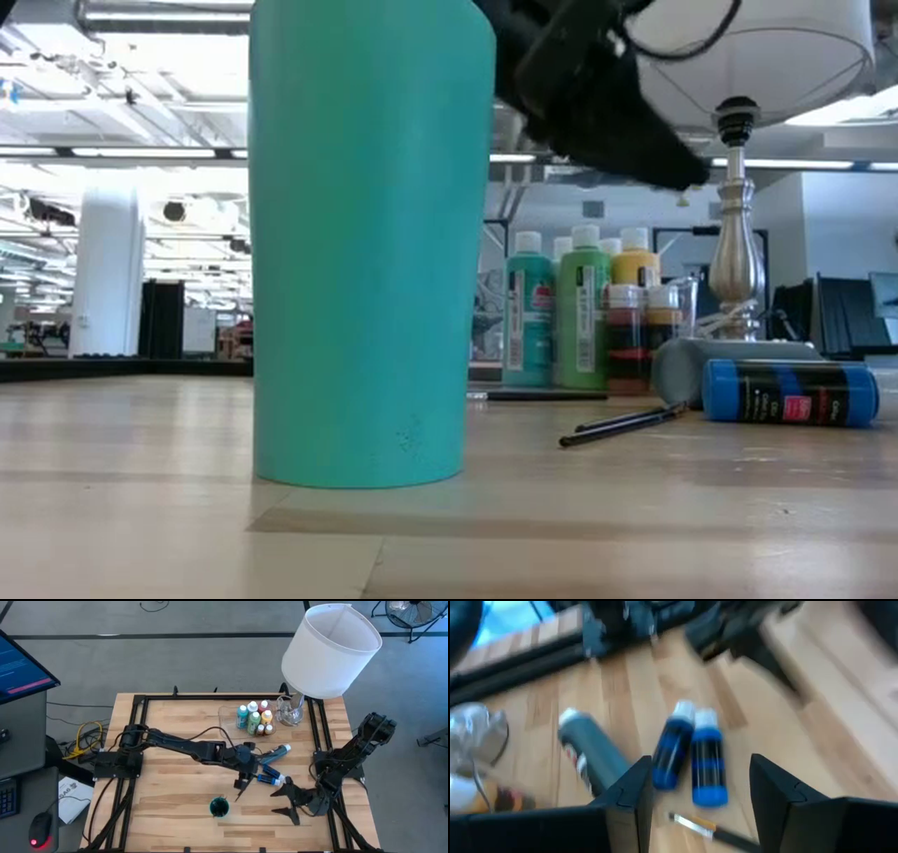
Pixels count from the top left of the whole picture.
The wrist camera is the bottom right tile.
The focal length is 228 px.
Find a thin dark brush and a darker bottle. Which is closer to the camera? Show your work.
Thin dark brush: at (731, 838), depth ≈ 20.7 cm
Darker bottle: at (593, 758), depth ≈ 23.0 cm
Depths: 20.7 < 23.0
Closer to the camera: thin dark brush
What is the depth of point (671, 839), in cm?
22.0
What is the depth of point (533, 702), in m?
0.371
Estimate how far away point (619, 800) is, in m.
0.067
